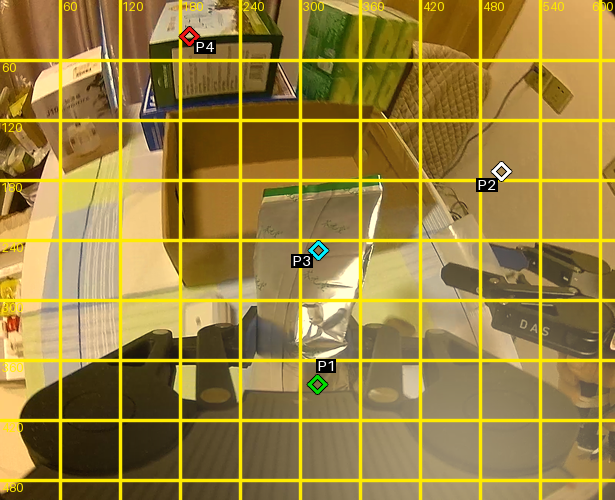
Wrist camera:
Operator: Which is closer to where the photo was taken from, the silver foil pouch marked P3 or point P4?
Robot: the silver foil pouch marked P3
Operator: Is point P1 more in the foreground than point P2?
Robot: yes
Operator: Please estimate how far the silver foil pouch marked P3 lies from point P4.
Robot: ~38.4 cm
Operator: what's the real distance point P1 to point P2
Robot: ~100.9 cm
